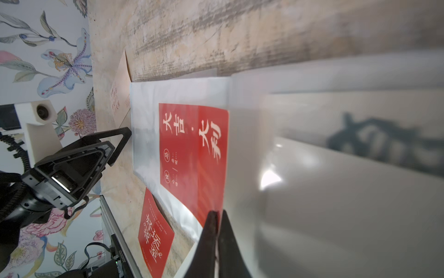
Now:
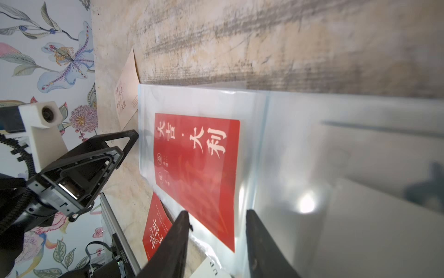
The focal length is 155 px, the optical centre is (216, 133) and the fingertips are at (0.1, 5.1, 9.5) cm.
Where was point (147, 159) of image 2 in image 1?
[139, 154]
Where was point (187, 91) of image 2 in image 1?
[169, 84]
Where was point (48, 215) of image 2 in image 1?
[44, 211]
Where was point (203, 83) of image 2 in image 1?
[183, 75]
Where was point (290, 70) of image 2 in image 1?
[254, 55]
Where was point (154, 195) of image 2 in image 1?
[147, 190]
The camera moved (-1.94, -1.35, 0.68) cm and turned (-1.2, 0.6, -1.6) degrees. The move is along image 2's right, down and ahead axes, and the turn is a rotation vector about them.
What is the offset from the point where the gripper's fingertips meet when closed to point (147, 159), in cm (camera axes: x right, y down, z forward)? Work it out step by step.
In image 1: (139, 154)
Lens distortion: small
With the camera's turn undone = (139, 154) rotated by (1.2, -0.6, 1.6) degrees = (137, 149)
Shift in x = 137 - 147 = -10 px
Pixels from centre = 137 - 216 = -79 px
Depth = (focal length * move right - pixels from centre * move ahead) / shift = (155 * (-1.94) - (-79) * 0.68) / (-10) = (-300.7 - (-53.72)) / (-10) = -246.98 / (-10) = 24.7 cm
Right of the camera ~ -11.0 cm
Down from the camera ~ 3.8 cm
Offset = (right, down, depth) - fingertips = (-11.0, 3.8, 24.7) - (0.1, 5.1, 9.5) = (-11.1, -1.3, 15.2) cm
Between the fingers? no
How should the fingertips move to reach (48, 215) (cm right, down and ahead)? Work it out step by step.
In image 1: (44, 211)
Lens distortion: small
With the camera's turn undone = (44, 211) rotated by (1.2, -0.6, 1.6) degrees = (40, 203)
Shift in y = 203 - 215 = -12 px
Pixels from centre = 203 - 133 = 70 px
Depth = (focal length * move down - pixels from centre * move ahead) / shift = (155 * (-1.35) - 70 * 0.68) / (-12) = (-209.25 - 47.6) / (-12) = -256.85 / (-12) = 21.4 cm
Right of the camera ~ -23.2 cm
Down from the camera ~ 10.7 cm
Offset = (right, down, depth) - fingertips = (-23.2, 10.7, 21.4) - (0.1, 5.1, 9.5) = (-23.3, 5.6, 11.9) cm
Between the fingers? no
